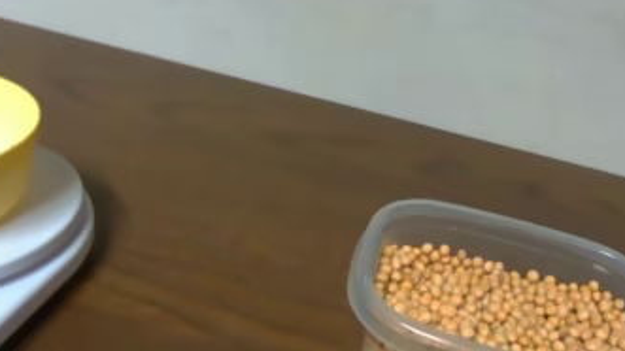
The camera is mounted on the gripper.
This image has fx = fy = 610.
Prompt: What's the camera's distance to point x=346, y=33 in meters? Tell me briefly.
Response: The range from the camera to point x=346, y=33 is 0.596 m.

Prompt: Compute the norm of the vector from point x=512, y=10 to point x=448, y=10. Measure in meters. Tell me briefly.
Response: The Euclidean distance from point x=512, y=10 to point x=448, y=10 measures 0.059 m.

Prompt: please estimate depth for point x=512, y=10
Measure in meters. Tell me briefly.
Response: Measured from the camera, point x=512, y=10 is 0.553 m away.

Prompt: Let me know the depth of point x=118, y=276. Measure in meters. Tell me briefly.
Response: The picture puts point x=118, y=276 at a depth of 0.367 m.

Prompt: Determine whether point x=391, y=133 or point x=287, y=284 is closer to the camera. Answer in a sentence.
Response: Of point x=391, y=133 and point x=287, y=284, the camera is closer to point x=287, y=284.

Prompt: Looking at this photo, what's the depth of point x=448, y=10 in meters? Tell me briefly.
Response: Point x=448, y=10 sits 0.565 m from the camera.

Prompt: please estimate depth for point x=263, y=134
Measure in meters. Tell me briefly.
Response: The camera sees point x=263, y=134 at a depth of 0.548 m.

